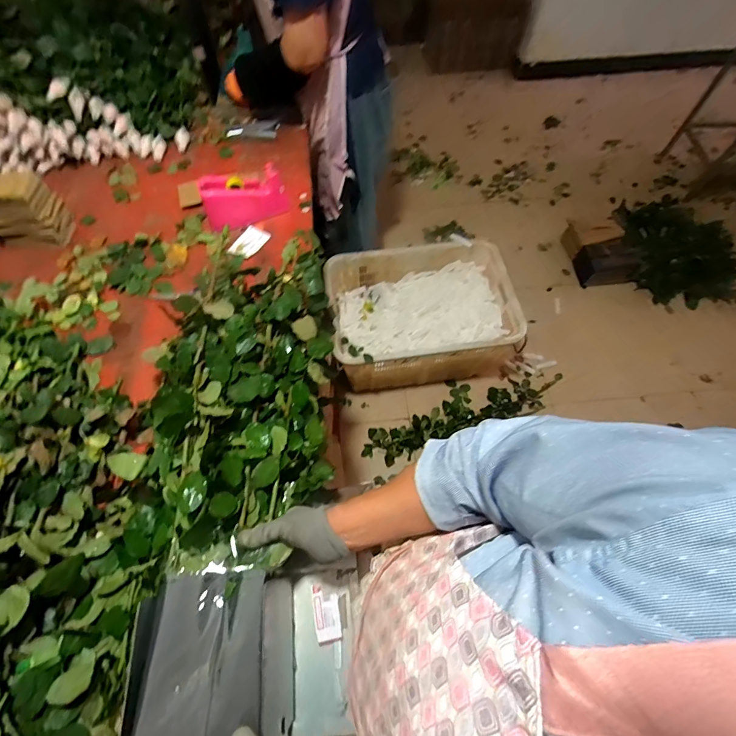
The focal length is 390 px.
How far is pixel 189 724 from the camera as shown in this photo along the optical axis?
420 mm

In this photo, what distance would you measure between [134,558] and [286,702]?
0.975 ft

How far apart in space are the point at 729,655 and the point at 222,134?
1.378 metres

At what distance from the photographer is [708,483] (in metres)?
0.170

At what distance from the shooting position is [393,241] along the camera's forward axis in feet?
7.561

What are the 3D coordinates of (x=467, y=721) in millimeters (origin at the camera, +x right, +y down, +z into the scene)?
(55, 194, 212)

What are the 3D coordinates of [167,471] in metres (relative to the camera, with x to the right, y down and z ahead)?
(-0.292, 0.151, 0.564)

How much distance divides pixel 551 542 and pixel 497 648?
0.243 ft

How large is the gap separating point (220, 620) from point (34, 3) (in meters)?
1.753

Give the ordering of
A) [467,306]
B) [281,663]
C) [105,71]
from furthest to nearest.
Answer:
[467,306], [105,71], [281,663]

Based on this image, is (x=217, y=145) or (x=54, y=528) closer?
(x=54, y=528)

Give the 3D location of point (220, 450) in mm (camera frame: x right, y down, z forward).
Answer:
(-229, 128, 598)

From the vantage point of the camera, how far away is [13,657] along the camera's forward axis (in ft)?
1.689

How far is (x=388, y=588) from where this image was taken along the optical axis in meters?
0.408

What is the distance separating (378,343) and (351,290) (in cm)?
28.7

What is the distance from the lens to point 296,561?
0.608m

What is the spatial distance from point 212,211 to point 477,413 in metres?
1.232

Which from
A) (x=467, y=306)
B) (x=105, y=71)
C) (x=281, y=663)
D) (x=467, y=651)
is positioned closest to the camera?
(x=467, y=651)

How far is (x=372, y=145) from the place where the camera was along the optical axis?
1.222 m

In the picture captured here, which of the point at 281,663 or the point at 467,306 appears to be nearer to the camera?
the point at 281,663

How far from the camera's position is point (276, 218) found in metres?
0.992

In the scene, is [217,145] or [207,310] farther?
[217,145]

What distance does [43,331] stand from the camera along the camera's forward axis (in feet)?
2.448
